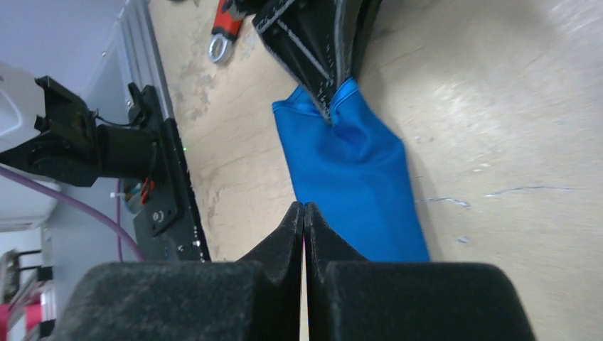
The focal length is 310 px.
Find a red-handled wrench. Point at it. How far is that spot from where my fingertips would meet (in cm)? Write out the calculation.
Where the fingertips would meet: pixel (303, 207), depth ≈ 15.0 cm
Red-handled wrench: pixel (227, 26), depth ≈ 31.1 cm
Forward = object depth - fingertip depth = 31.1 - 15.0 = 16.1 cm
Right of the fingertips ≈ -8.0 cm
Down from the fingertips ≈ -16.6 cm
Total distance = √(forward² + right² + down²) = √(16.1² + (-8.0)² + (-16.6)²) = 24.5 cm
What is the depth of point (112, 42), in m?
0.530
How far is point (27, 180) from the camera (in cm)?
28.5
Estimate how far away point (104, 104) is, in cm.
54.0
